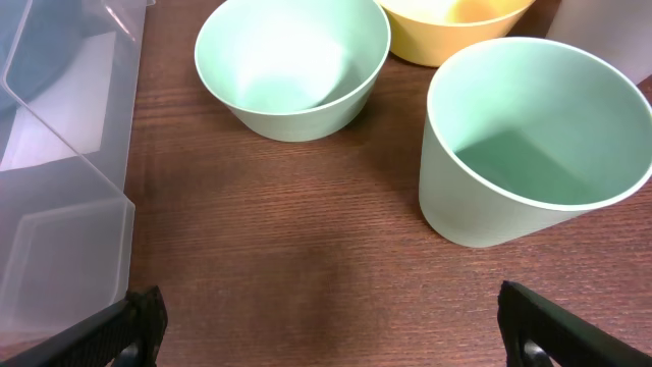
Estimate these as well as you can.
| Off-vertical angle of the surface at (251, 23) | 16° |
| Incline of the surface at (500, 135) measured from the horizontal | 84° |
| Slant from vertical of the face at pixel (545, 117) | 4° |
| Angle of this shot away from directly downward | 27° |
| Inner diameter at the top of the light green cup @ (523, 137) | 0.072 metres |
